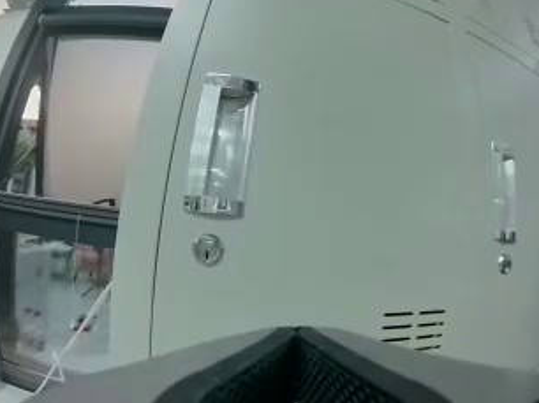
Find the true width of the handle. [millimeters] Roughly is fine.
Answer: 41 mm
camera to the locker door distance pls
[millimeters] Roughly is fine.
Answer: 201 mm
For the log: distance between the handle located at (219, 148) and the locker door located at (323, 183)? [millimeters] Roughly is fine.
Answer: 82 mm
